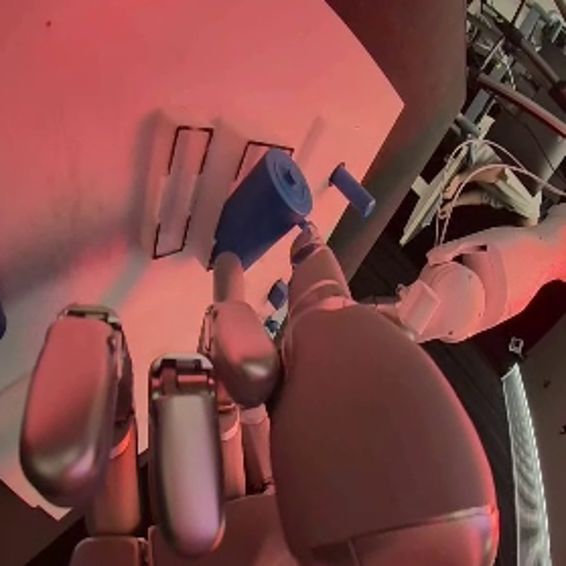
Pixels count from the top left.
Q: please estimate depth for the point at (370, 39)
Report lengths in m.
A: Roughly 0.162 m.
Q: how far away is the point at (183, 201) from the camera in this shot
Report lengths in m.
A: Roughly 0.119 m.
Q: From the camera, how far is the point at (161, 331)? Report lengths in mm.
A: Roughly 186 mm.
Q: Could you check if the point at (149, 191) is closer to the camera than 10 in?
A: Yes.
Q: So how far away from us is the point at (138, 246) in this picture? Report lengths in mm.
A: Roughly 127 mm.
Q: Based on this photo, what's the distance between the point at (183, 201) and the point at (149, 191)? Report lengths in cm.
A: Roughly 1.6 cm.
